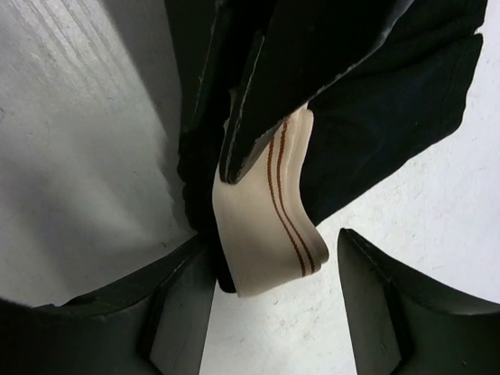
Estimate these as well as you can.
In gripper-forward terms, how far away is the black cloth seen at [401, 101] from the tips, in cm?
About 7.3 centimeters
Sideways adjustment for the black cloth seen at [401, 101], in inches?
2.7 inches right
